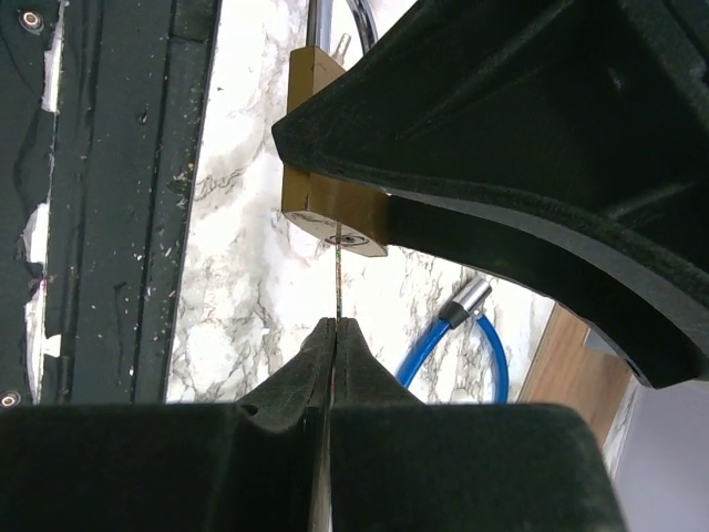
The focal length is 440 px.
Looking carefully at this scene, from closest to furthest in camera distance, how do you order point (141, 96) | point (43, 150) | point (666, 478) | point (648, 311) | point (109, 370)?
point (648, 311)
point (43, 150)
point (141, 96)
point (109, 370)
point (666, 478)

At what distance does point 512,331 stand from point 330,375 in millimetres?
472

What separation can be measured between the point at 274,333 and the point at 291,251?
0.239ft

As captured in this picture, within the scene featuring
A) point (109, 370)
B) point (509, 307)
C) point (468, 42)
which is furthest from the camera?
point (509, 307)

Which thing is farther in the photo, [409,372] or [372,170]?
[409,372]

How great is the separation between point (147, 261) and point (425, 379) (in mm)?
302

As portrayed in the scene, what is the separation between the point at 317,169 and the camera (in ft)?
0.368

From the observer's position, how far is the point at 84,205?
29.1cm

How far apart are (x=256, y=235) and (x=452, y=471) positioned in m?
0.334

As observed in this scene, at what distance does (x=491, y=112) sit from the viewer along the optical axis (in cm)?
9.2

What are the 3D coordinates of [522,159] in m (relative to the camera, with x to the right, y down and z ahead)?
(0.033, -0.022, 0.087)

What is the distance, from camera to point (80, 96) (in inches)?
10.92

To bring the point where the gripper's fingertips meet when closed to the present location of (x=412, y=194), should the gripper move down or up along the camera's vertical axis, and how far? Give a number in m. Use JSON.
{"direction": "up", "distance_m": 0.036}

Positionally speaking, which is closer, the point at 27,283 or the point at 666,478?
the point at 27,283

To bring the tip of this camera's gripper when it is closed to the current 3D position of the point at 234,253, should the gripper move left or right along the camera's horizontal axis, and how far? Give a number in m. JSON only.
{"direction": "left", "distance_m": 0.092}

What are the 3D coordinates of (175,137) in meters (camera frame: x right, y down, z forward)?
(-0.131, -0.094, 0.312)

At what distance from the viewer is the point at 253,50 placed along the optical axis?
319 millimetres

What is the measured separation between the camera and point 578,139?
0.273ft

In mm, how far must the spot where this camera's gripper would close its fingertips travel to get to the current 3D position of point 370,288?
265

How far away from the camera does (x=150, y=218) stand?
1.031 feet

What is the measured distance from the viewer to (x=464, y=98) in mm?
93

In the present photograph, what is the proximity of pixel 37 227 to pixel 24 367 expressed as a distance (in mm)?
96

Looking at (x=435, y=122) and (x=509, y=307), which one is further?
(x=509, y=307)

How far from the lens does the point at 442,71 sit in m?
0.098

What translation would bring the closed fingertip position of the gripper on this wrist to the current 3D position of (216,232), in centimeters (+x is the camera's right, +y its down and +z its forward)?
(-10.3, -4.8, 18.6)

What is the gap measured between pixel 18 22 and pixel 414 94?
0.928 ft

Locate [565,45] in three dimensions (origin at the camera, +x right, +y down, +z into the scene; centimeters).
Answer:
(4.1, -4.4, 8.5)
